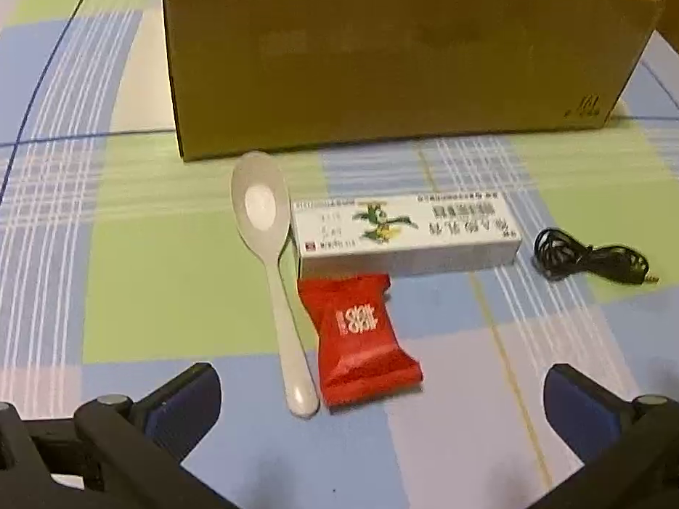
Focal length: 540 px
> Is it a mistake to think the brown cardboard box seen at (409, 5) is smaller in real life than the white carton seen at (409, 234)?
Yes
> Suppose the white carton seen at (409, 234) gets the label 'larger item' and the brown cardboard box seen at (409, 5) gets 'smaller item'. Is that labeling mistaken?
Yes
